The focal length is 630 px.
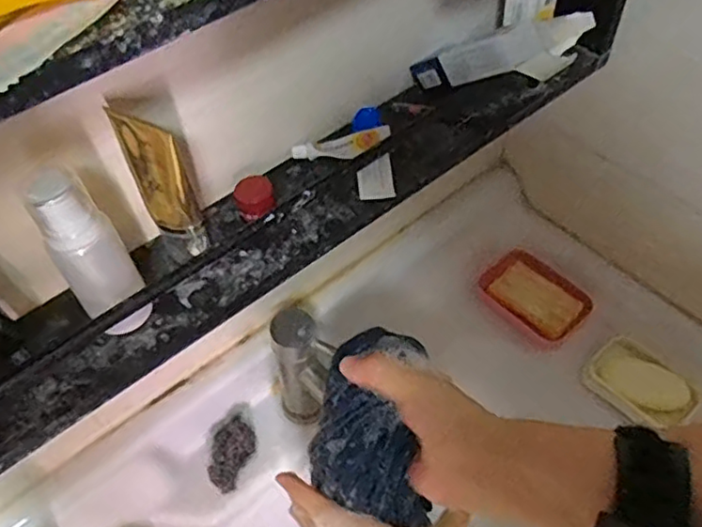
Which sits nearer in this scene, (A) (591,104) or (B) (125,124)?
(B) (125,124)

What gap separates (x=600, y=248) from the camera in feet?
2.69

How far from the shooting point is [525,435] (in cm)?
38.8

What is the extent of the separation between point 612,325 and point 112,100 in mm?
633

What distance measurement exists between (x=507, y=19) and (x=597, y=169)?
234 mm

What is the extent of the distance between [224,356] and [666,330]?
52.6cm

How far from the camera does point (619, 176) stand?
727mm

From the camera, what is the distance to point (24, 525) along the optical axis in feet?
2.01

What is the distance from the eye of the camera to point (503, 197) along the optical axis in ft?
2.80

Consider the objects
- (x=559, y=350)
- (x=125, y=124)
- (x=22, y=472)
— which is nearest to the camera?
(x=125, y=124)

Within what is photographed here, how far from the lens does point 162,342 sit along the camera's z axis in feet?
1.49

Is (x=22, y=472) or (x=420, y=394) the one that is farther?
(x=22, y=472)

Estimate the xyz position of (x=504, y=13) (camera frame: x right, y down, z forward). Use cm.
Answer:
(14.8, -24.1, 60.3)

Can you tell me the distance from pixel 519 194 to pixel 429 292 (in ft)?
0.61

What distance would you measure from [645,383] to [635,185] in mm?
229

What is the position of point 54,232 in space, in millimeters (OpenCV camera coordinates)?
(-181, -19, 379)

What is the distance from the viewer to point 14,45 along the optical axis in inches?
11.18

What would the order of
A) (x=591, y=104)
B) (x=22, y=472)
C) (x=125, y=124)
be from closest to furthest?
1. (x=125, y=124)
2. (x=22, y=472)
3. (x=591, y=104)

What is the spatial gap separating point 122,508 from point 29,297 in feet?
1.00

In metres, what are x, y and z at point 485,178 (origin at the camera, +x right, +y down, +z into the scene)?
(0.182, -0.116, 0.852)

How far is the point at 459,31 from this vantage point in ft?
2.00

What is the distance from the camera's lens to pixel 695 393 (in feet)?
2.36

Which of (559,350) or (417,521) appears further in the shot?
(559,350)
